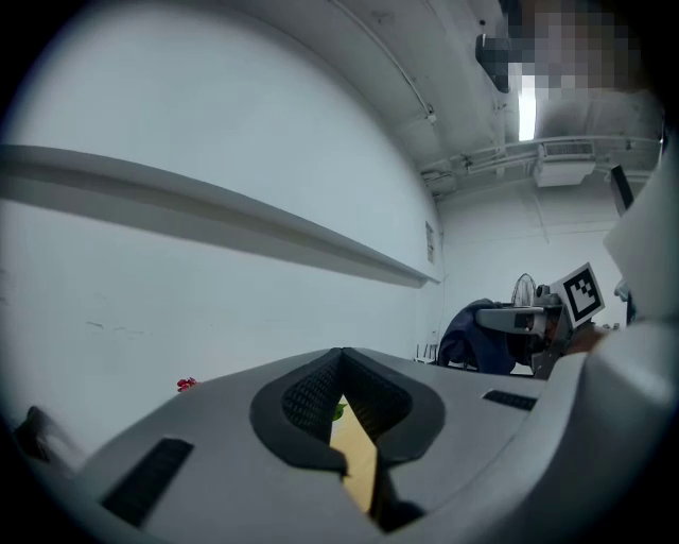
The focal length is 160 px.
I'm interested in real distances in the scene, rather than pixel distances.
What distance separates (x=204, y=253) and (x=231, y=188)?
255mm

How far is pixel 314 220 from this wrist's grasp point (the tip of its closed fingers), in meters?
0.613

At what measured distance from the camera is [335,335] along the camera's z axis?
918 millimetres

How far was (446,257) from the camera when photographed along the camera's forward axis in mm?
2385

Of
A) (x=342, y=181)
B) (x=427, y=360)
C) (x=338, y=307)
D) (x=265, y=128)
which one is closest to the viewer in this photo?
(x=265, y=128)

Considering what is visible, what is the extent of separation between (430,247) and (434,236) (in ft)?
1.150

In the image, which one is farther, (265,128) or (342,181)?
(342,181)

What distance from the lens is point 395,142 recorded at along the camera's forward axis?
147.8 cm

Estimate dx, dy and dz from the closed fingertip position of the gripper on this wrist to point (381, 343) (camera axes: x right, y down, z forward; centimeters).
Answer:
(35.6, 57.7, 116.3)

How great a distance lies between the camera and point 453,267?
7.427 feet

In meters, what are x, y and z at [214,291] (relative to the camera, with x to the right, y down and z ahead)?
(-0.457, 0.079, 0.501)

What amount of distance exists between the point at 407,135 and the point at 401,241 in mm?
1451

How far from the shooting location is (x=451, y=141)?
1474 mm

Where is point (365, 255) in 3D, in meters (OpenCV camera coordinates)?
(0.189, -0.104, 1.120)

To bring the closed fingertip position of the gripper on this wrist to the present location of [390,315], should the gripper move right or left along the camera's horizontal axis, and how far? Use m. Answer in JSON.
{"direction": "right", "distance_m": 0.470}

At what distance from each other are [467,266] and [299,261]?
256.4 centimetres

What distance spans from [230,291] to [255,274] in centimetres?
11.9

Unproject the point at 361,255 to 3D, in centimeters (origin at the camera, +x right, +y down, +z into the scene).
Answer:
(16.0, -10.5, 112.8)

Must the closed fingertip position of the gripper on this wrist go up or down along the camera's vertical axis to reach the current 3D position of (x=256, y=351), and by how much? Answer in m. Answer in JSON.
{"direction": "down", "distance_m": 0.290}

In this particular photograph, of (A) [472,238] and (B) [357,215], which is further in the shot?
(A) [472,238]

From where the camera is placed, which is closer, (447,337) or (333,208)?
(447,337)

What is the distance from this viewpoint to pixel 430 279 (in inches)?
80.15

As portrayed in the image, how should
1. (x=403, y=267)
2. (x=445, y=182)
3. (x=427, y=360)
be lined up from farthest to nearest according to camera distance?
(x=445, y=182) > (x=427, y=360) > (x=403, y=267)

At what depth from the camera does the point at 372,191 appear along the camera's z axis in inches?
39.73

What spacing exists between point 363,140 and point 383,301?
128.9 centimetres

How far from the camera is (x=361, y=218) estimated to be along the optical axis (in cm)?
88.8

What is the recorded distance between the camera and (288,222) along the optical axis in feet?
2.158
